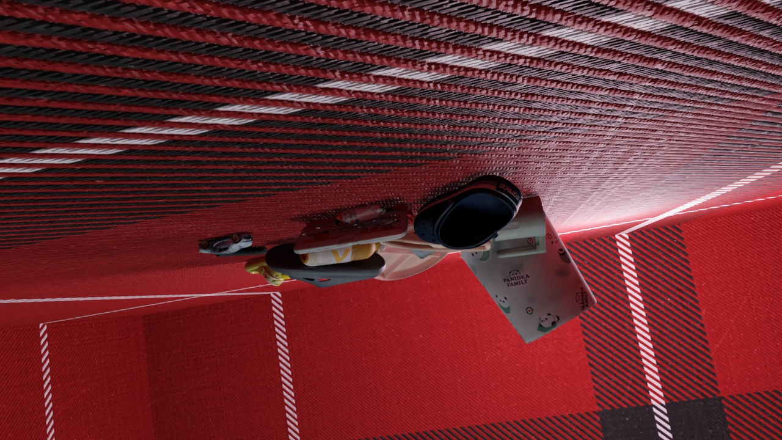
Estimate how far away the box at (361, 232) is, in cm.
100.3
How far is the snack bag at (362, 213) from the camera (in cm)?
95.4
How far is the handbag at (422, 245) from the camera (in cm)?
113.7
